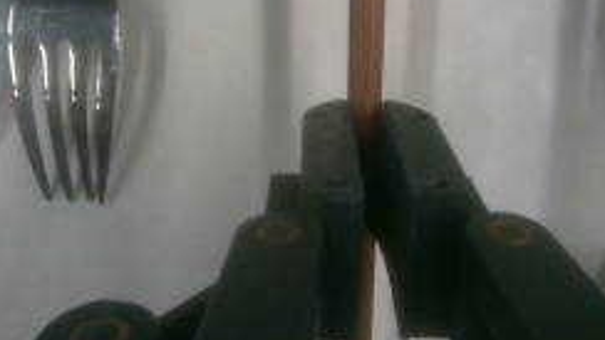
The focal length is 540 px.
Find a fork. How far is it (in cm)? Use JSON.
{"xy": [63, 3], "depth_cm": 12.2}
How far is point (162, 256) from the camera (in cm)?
14.4
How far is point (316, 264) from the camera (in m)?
0.06
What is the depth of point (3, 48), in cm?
12.7
